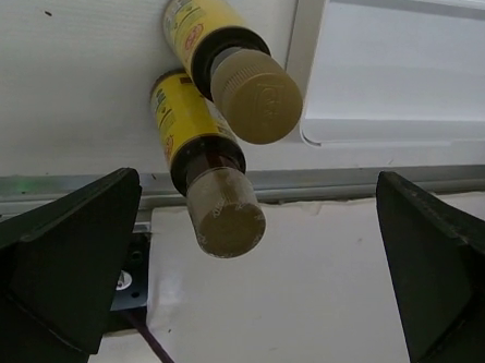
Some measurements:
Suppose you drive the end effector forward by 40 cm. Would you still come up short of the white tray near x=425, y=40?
Nope.

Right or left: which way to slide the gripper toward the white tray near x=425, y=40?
right

